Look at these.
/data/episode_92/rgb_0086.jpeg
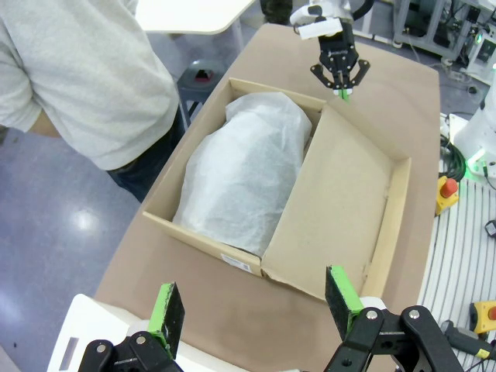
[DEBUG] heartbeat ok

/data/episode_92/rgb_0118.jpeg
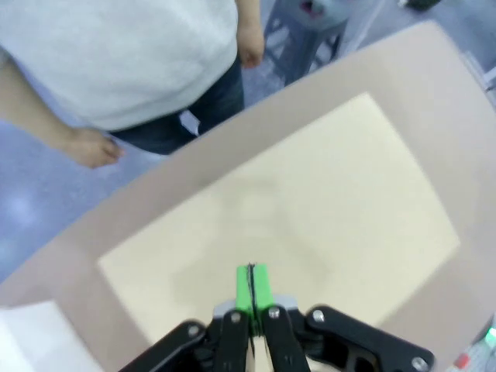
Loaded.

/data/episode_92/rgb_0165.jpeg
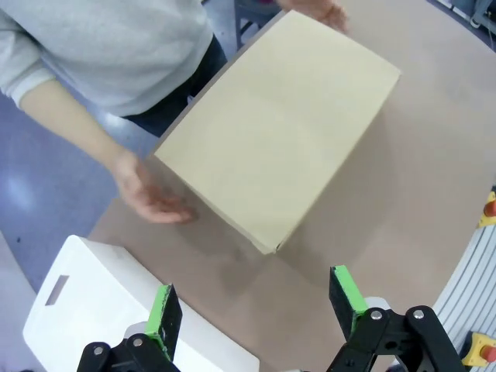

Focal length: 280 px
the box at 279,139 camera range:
36.6 centimeters
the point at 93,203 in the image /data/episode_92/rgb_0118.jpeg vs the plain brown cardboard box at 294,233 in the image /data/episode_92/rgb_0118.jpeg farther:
The point at 93,203 in the image /data/episode_92/rgb_0118.jpeg
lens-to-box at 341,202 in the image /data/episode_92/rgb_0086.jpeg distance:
44.9 centimeters
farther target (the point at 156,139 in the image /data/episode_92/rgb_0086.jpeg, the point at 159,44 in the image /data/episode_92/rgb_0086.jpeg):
The point at 159,44 in the image /data/episode_92/rgb_0086.jpeg
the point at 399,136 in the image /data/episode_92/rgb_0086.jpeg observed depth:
59.3 centimeters
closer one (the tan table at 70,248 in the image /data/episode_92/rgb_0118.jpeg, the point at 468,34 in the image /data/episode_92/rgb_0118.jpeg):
The tan table at 70,248 in the image /data/episode_92/rgb_0118.jpeg
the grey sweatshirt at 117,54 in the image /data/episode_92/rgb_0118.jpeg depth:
26.7 centimeters
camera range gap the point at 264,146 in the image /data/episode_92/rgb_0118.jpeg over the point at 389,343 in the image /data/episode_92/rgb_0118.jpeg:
30.6 centimeters
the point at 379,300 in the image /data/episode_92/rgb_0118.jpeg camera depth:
25.7 centimeters
